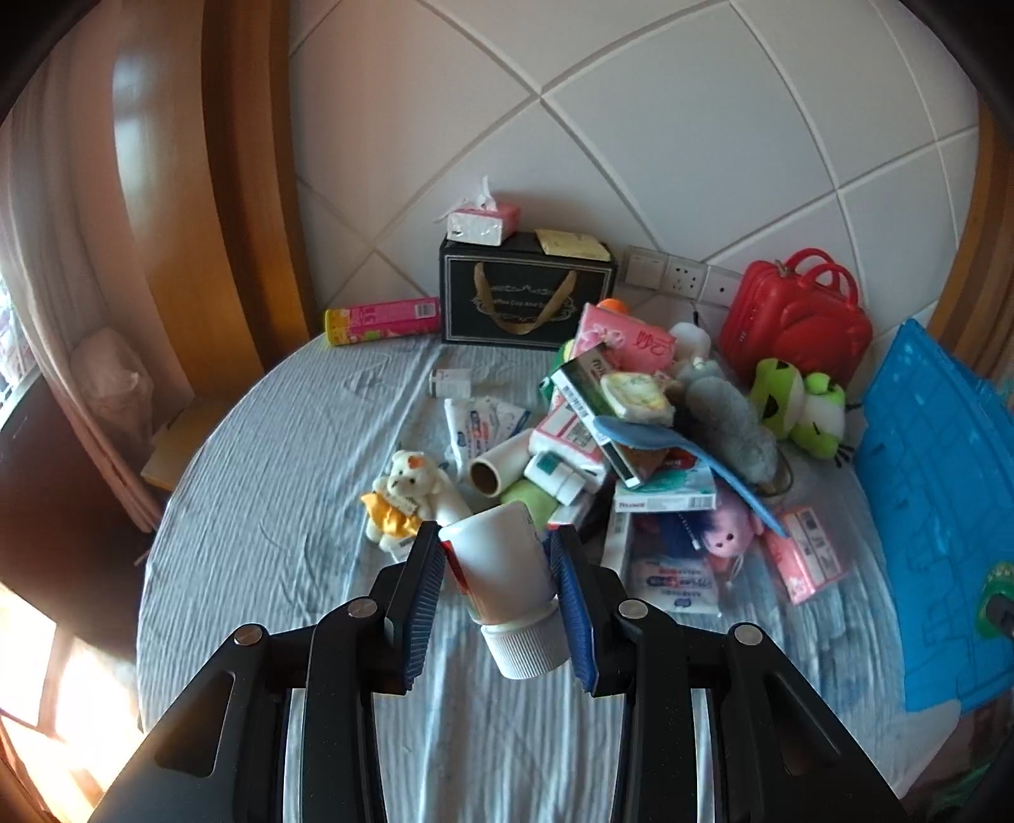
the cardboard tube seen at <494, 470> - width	4.3 centimetres
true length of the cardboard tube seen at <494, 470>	7.2 centimetres
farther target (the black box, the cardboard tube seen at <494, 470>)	the black box
